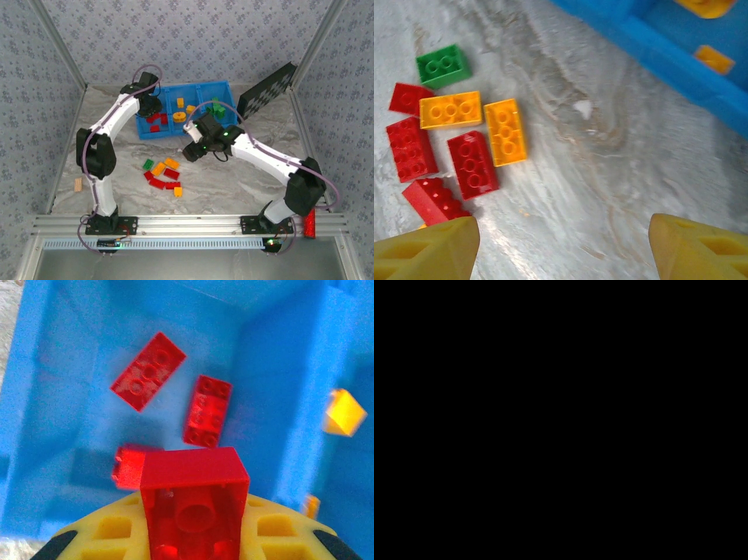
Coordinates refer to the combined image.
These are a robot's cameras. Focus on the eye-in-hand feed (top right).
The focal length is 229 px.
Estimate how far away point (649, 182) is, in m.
0.230
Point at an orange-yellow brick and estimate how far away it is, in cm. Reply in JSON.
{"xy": [505, 132], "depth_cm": 23.0}
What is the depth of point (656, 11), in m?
0.247
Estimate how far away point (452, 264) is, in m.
0.073
